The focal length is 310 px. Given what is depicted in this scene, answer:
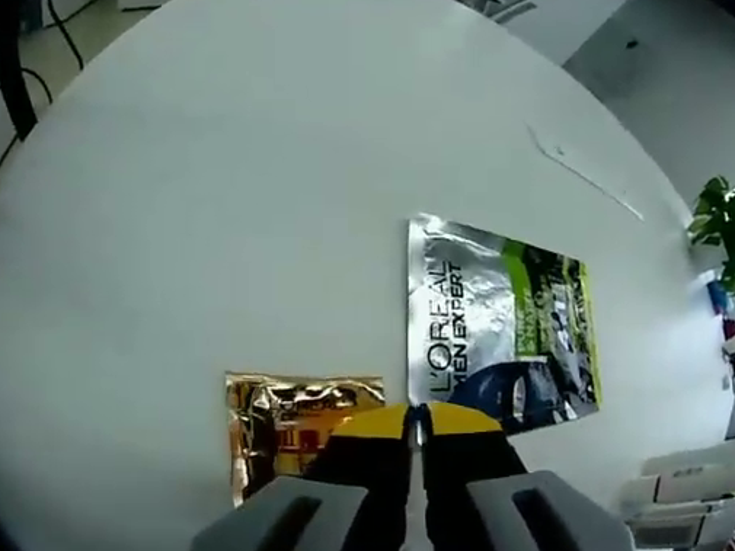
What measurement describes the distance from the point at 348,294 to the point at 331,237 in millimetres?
32

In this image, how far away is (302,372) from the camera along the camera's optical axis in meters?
0.128

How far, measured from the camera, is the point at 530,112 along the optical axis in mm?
328

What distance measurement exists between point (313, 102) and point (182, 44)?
15.5 cm

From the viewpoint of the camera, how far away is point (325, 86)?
0.205 meters

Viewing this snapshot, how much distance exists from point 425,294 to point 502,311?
2.16 inches

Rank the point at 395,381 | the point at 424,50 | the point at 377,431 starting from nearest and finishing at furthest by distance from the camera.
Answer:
the point at 377,431 → the point at 395,381 → the point at 424,50

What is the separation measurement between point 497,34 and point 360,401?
0.763 meters

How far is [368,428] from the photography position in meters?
0.089

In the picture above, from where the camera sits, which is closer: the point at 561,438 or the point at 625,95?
the point at 561,438

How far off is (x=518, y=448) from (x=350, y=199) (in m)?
0.177

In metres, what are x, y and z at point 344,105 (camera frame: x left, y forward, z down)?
(0.020, 0.203, -0.125)

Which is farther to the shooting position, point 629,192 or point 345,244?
point 629,192

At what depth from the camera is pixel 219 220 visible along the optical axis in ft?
0.464

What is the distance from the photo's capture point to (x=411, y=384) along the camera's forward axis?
0.457ft

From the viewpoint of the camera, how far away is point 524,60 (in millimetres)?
471

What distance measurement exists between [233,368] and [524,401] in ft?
0.519

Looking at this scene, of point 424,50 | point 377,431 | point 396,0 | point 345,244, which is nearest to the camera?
point 377,431

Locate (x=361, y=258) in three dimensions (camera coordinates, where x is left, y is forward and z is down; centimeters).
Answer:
(0.3, 15.9, -0.9)

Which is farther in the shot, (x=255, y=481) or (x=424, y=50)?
(x=424, y=50)

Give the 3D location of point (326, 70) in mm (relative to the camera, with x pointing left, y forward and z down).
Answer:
(39, 215, -170)

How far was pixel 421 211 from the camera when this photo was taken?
18.5cm

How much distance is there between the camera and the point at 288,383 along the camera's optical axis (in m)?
0.123
